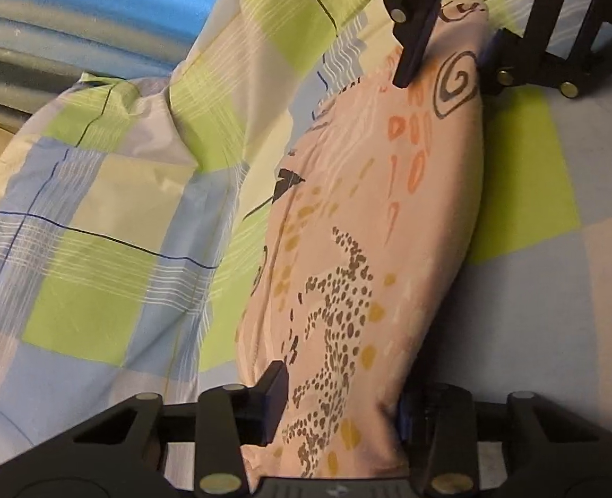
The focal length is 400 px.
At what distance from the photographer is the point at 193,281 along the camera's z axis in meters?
0.52

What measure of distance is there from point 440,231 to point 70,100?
27.95 inches

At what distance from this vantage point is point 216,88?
525 millimetres

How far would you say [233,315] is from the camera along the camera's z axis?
38.8 cm

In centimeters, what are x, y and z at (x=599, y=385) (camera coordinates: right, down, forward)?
(8.0, 3.6, 8.2)

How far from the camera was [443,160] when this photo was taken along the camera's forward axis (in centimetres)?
14.1

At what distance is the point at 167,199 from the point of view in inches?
22.41

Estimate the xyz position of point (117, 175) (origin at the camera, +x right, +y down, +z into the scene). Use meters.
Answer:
(-0.289, -0.115, 0.551)

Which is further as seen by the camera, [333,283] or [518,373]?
[333,283]

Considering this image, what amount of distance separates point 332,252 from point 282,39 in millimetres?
350

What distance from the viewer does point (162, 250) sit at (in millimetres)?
530

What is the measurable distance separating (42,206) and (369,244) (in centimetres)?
51.7

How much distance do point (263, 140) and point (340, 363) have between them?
1.405 ft

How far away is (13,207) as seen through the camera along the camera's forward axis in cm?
46.4

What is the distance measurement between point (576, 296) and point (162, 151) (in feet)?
2.00

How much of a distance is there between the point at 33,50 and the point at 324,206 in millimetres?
760

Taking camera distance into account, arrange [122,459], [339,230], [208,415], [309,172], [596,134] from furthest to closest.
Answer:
1. [309,172]
2. [339,230]
3. [596,134]
4. [208,415]
5. [122,459]

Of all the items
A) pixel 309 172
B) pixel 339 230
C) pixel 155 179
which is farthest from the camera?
pixel 155 179

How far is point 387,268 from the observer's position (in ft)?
0.49

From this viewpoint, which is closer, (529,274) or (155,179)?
(529,274)

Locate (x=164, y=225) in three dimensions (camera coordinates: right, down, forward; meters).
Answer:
(-0.205, -0.036, 0.549)

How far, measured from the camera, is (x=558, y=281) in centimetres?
10.7

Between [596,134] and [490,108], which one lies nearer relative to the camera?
[596,134]
